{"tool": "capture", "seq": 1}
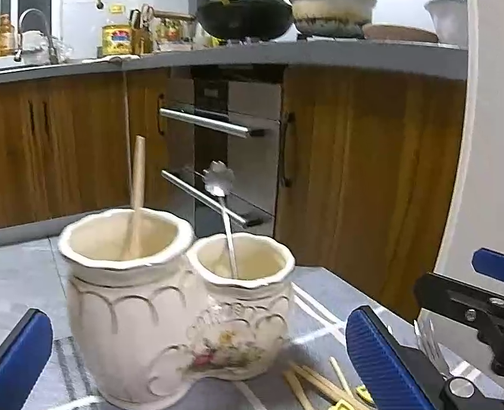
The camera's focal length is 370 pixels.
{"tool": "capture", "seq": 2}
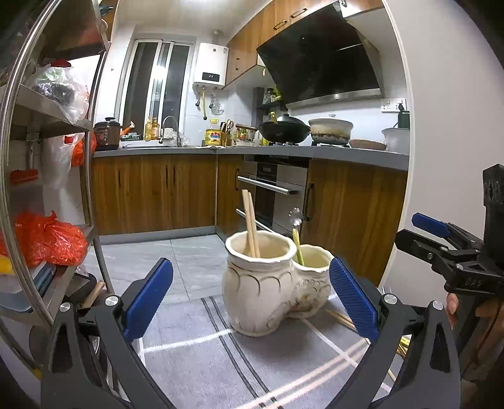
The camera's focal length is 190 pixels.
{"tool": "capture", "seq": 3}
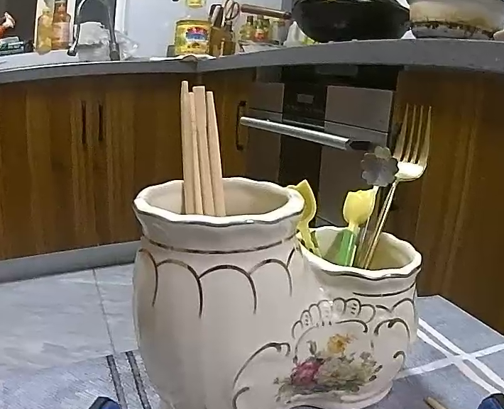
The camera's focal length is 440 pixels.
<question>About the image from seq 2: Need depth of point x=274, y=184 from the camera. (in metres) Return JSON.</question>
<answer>{"answer_m": 0.944}</answer>
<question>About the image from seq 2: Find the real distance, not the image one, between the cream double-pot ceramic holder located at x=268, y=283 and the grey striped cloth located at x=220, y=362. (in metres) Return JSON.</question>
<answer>{"answer_m": 0.123}</answer>
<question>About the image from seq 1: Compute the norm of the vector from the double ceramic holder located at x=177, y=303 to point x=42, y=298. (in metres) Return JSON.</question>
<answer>{"answer_m": 1.169}</answer>
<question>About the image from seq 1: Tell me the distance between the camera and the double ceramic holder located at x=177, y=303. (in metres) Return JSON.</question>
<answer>{"answer_m": 0.212}</answer>
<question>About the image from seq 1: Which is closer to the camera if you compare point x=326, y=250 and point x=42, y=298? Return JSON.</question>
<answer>{"answer": "point x=326, y=250"}</answer>
